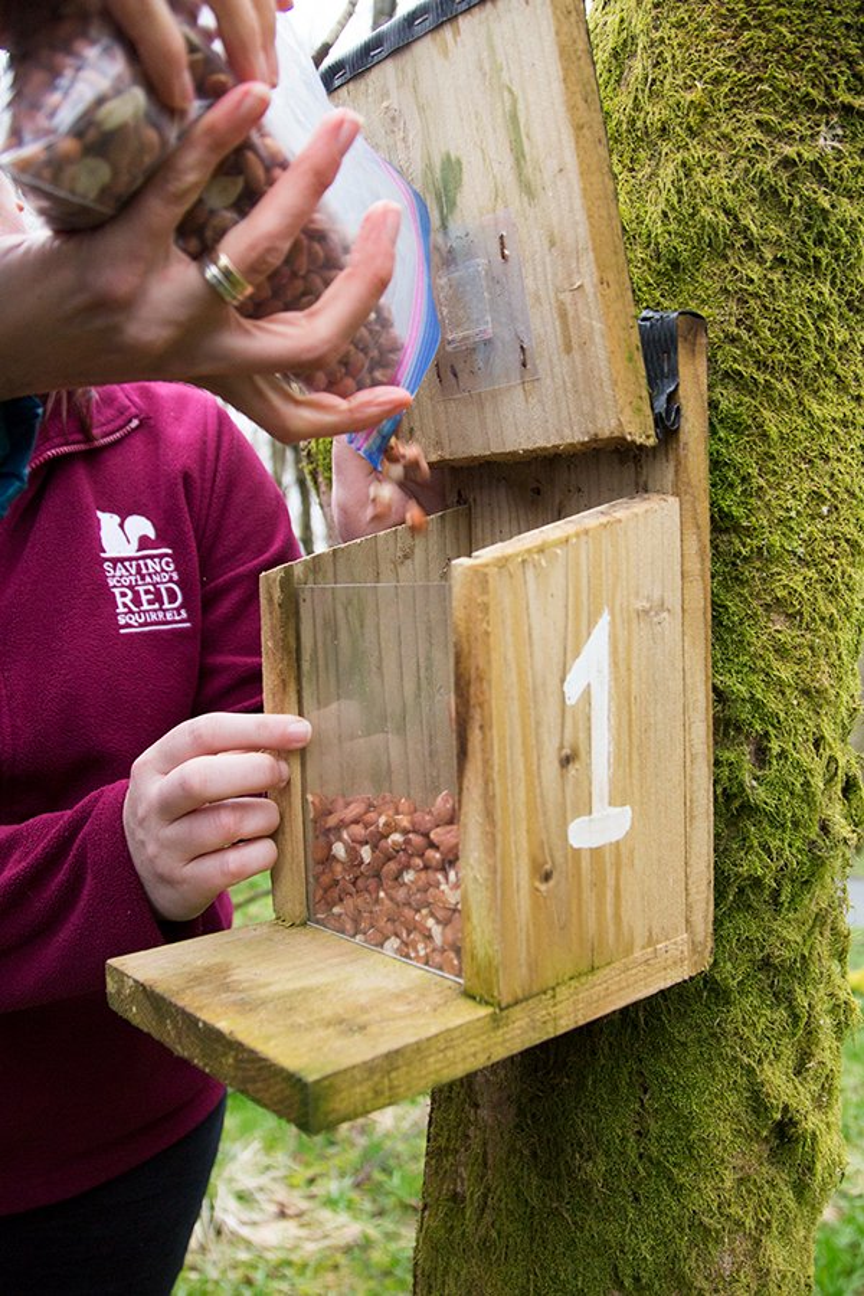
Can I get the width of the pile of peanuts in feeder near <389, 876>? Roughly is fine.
11cm

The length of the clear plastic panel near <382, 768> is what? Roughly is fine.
18cm

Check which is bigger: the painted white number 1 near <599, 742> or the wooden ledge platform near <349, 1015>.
the wooden ledge platform

